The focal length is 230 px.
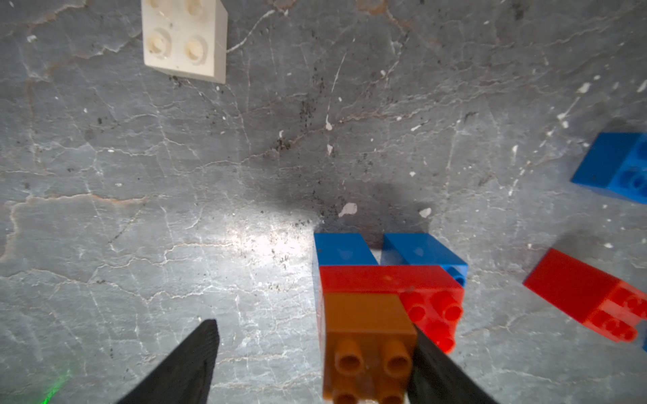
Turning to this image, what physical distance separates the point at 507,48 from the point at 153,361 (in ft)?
1.000

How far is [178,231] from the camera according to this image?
0.147 metres

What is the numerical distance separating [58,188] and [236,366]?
0.163 metres

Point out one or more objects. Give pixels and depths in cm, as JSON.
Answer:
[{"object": "brown brick", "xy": [367, 329], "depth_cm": 7.8}, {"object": "red brick", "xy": [384, 280], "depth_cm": 10.4}]

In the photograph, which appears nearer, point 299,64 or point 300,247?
point 299,64

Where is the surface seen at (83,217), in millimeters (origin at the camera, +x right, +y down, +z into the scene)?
(-142, 9, 141)

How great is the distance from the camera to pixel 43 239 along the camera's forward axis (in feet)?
0.471

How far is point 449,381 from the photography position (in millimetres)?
66

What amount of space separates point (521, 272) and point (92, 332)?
1.039ft

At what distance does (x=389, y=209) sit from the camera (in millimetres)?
149

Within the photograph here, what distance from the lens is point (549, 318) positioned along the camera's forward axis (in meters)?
0.181

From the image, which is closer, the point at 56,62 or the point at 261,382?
the point at 56,62

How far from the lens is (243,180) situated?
0.140 m

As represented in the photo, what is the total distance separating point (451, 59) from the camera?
0.418 feet

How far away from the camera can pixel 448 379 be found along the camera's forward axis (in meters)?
0.067

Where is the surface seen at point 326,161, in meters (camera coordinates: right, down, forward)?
(0.009, -0.023, 0.139)

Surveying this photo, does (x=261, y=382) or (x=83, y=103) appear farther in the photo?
(x=261, y=382)

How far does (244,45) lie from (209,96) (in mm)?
32
